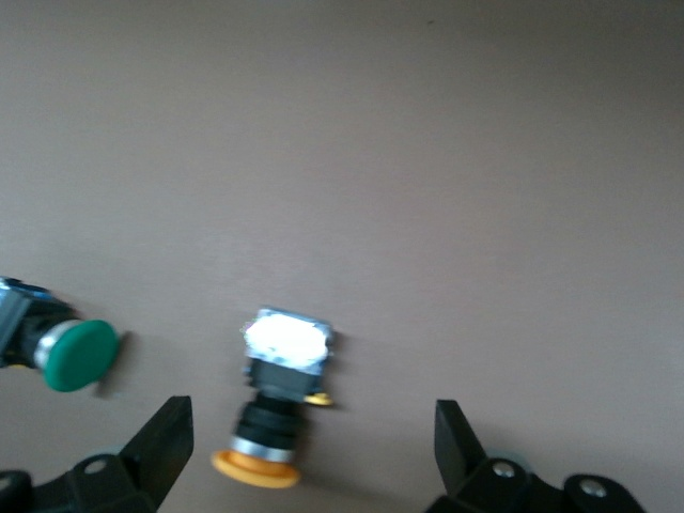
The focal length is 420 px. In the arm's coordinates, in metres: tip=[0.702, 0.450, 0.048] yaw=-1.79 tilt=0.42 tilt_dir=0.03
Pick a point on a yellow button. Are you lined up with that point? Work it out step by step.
Yellow button: pixel (276, 410)
Going straight down, the gripper lands at: (334, 402)
Offset right in the picture: about -0.023 m
Offset up in the picture: about -0.002 m
Picture right, in the arm's axes = (cos(yaw), sin(yaw)) = (cos(-1.79), sin(-1.79)) = (-0.217, -0.976)
Picture up, in the arm's axes = (-sin(yaw), cos(yaw)) = (0.976, -0.217)
Move = offset right * picture right + offset up * picture up = -0.023 * (-0.217, -0.976) + (-0.002) * (0.976, -0.217) = (0.003, 0.023) m
Goal = tip + move = (0.702, 0.450) + (0.003, 0.023) = (0.705, 0.473) m
Distance to move = sqrt(0.003^2 + 0.023^2) = 0.023 m
Lined up (within 0.02 m)? 0.023 >= 0.02, so no
